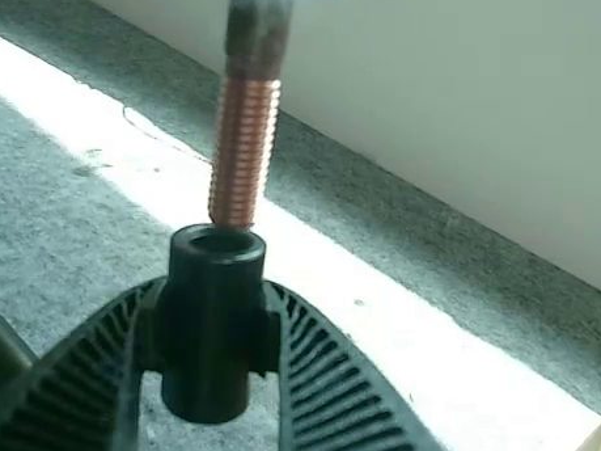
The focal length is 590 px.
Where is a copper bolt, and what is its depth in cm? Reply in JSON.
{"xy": [258, 29], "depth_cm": 9.2}
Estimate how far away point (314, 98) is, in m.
0.522
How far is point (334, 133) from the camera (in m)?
0.520
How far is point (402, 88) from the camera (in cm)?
47.4
